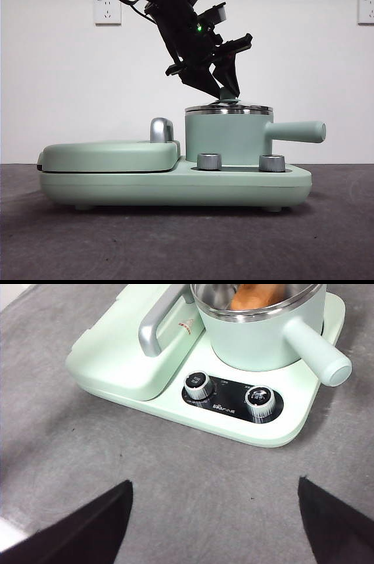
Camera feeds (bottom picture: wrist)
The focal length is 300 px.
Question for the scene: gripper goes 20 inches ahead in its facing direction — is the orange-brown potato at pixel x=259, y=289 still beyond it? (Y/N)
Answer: N
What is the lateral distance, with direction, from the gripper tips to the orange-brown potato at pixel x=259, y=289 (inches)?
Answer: 2.0 inches to the right, roughly.
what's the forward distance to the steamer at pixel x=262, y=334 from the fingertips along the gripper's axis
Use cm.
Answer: 22.8 centimeters forward.
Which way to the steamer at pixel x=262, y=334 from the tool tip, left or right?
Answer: I'd say right.
